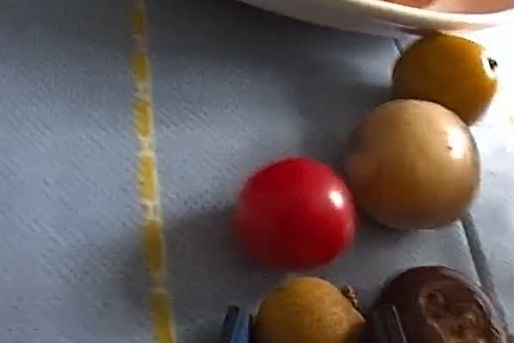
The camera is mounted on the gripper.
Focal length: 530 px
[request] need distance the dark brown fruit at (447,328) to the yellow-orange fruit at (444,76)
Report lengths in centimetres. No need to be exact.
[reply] 9
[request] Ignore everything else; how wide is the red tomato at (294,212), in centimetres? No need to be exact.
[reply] 3
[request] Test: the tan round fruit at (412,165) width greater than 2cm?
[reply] yes
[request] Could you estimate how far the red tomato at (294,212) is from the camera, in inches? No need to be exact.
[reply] 5
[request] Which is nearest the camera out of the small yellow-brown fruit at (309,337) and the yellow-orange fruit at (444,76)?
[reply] small yellow-brown fruit
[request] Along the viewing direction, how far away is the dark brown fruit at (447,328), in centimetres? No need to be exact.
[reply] 13
